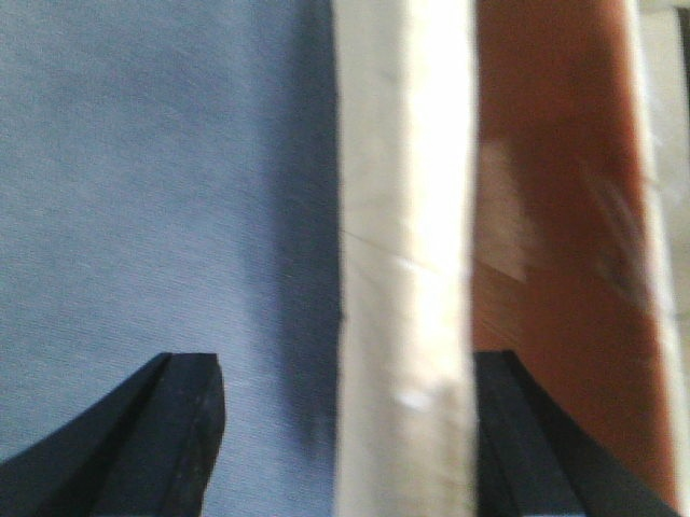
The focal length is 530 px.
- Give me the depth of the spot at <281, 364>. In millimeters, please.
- 238 mm
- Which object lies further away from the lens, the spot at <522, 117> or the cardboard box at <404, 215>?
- the spot at <522, 117>
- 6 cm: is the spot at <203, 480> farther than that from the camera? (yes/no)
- yes
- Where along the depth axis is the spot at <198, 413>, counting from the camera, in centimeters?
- 9.2 cm
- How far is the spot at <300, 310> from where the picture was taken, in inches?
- 9.4 in
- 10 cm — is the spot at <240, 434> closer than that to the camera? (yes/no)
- no
